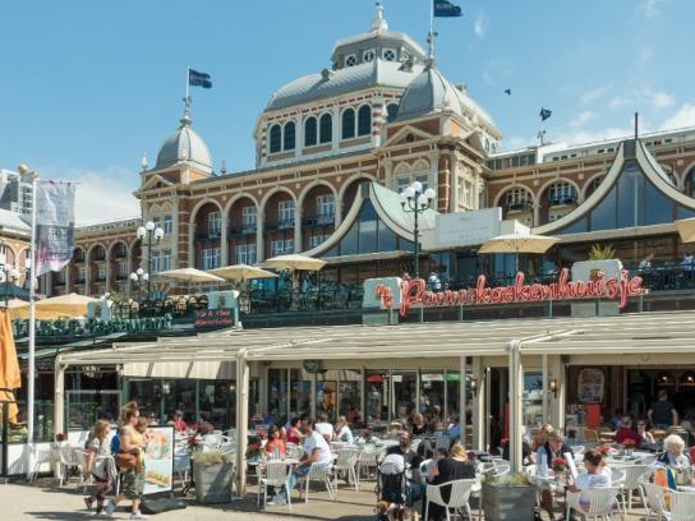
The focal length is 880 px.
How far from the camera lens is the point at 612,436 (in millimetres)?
17847

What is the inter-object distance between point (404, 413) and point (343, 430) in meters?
5.99

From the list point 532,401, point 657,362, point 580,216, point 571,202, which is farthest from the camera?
point 571,202

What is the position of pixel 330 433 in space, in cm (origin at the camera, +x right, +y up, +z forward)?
(-31, -316, 1598)

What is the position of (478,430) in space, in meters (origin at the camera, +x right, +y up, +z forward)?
(2.41, -3.14, 16.13)

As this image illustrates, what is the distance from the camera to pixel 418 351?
12466mm

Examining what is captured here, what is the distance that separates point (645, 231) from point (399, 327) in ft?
34.4

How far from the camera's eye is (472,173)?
45046 millimetres

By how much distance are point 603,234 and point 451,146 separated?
723 inches

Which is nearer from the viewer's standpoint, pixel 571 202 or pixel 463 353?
pixel 463 353

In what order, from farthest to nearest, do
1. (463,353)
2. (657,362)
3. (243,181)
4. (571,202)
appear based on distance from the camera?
(243,181) → (571,202) → (657,362) → (463,353)

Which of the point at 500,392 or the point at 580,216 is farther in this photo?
the point at 580,216

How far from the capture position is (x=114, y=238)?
2566 inches

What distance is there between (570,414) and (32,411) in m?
12.1

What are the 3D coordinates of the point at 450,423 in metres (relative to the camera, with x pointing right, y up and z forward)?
(2.11, -3.34, 17.94)

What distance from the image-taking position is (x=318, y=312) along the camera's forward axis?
2615 cm

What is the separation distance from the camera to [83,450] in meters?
14.6

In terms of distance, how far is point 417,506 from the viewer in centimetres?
1106

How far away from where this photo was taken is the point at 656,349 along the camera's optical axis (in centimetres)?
1060

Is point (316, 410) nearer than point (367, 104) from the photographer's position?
Yes

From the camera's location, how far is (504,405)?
20.7 meters

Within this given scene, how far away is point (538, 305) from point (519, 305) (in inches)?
25.3

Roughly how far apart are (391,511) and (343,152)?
45.8 meters
